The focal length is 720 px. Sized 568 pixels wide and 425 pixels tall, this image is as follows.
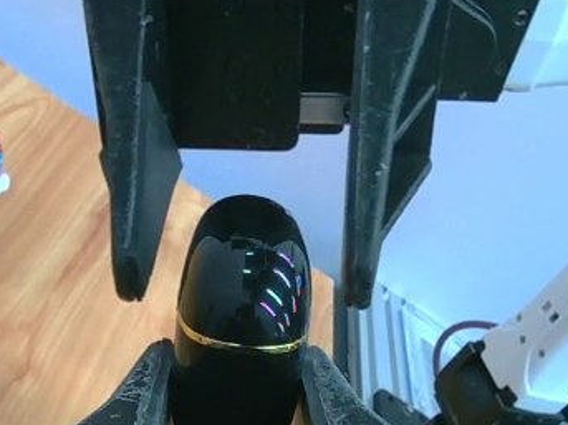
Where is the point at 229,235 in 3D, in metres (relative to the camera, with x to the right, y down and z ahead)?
(-0.009, 0.004, 0.122)

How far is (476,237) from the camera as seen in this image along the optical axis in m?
0.853

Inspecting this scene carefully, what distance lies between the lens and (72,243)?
22.58 inches

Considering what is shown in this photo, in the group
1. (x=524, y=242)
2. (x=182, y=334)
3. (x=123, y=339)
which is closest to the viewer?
(x=182, y=334)

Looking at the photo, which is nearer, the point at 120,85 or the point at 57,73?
the point at 120,85

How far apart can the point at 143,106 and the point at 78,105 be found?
66.7cm

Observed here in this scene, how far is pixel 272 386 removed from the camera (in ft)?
0.371

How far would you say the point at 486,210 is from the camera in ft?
2.745

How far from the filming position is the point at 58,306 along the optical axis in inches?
20.12

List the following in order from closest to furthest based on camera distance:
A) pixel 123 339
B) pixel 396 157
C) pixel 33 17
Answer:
pixel 396 157 → pixel 123 339 → pixel 33 17

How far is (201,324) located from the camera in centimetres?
11.1

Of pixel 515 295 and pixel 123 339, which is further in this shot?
pixel 515 295

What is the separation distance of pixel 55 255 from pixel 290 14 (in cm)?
40.3

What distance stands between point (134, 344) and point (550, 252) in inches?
21.08

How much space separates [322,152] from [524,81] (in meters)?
0.489

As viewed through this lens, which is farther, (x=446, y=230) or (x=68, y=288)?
(x=446, y=230)

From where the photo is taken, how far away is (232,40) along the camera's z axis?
0.669 ft

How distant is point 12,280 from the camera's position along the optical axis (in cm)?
50.0

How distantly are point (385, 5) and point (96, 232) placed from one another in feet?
1.570

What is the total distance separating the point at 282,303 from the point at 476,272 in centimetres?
79.6

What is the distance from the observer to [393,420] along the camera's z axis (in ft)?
2.156

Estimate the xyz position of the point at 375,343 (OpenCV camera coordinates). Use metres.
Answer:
(0.098, 0.142, 0.773)

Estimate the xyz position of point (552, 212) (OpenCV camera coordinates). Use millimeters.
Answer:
(302, 1, 829)
